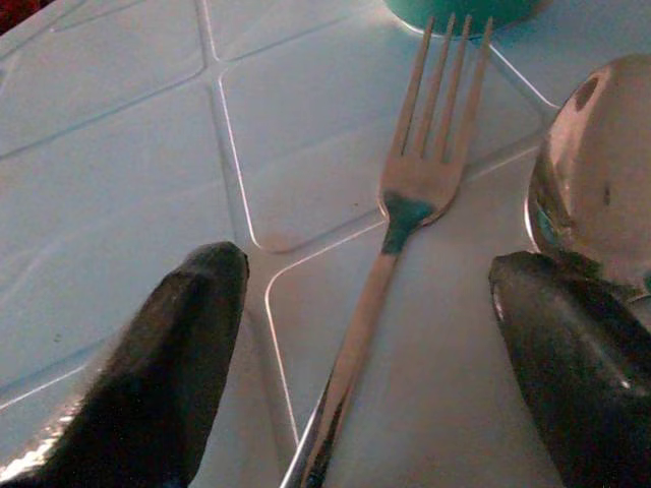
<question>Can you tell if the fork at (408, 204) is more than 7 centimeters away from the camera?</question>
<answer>yes</answer>
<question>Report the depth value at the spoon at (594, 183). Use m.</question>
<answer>It's about 0.092 meters away.</answer>
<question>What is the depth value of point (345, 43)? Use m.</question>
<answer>Close to 0.163 meters.</answer>
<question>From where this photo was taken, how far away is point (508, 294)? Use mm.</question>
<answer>Roughly 91 millimeters from the viewpoint.</answer>
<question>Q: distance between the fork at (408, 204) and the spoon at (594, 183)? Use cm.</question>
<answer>My estimate is 4.4 centimeters.</answer>
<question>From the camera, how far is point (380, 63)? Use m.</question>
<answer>That's 0.152 meters.</answer>
